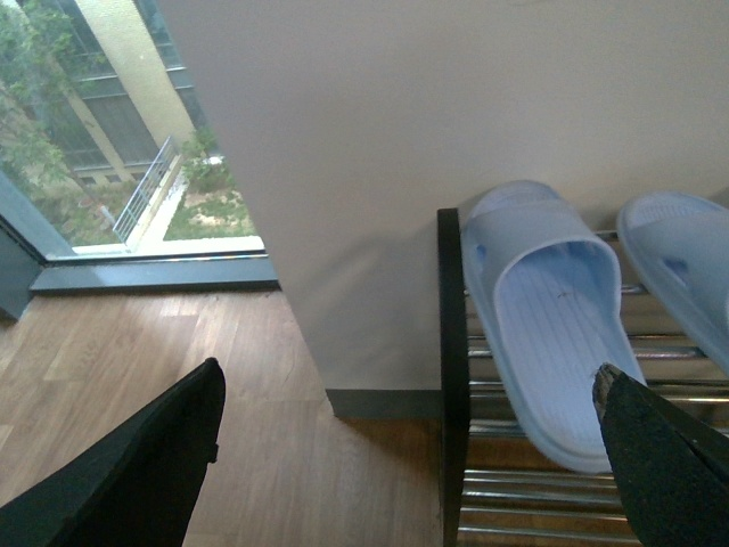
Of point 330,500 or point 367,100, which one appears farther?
point 330,500

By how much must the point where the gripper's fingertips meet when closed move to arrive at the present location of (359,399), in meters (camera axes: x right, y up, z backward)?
(-0.017, -0.188, -0.699)

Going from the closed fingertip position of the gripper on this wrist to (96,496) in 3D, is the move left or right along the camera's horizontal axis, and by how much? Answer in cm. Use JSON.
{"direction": "left", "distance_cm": 4.5}

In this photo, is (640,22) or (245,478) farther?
(245,478)

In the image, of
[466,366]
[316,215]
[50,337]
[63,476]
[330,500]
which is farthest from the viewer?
[50,337]

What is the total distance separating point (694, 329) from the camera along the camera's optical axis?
12.94 inches

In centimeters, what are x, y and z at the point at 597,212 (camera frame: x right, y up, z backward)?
(22.3, 6.5, -43.4)

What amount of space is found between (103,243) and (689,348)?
1.222 meters

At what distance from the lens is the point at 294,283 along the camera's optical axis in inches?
21.48

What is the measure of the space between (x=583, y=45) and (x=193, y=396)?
360 millimetres

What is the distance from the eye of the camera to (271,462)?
82.3 cm

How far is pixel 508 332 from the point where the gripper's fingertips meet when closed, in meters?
0.245

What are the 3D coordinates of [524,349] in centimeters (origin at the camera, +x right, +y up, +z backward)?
(11.2, -4.8, -31.9)

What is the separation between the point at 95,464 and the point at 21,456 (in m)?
1.099

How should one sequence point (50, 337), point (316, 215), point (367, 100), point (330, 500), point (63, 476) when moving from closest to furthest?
point (63, 476)
point (367, 100)
point (316, 215)
point (330, 500)
point (50, 337)

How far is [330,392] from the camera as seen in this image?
785mm

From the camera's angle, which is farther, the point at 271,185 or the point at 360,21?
the point at 271,185

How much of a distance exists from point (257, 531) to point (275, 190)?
23.34 inches

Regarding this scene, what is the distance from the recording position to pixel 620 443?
0.088 m

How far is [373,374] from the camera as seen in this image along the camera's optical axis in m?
0.720

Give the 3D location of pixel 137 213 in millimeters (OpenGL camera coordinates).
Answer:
(-532, 156, -1061)

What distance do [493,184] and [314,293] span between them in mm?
252

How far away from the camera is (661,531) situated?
0.256 ft

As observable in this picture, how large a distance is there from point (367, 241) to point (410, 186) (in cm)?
8.4

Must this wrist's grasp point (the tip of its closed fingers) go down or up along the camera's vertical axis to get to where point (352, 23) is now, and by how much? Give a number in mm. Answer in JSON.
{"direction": "up", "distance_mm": 205}

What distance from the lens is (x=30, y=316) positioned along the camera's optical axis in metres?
1.131

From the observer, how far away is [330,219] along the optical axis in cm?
46.3
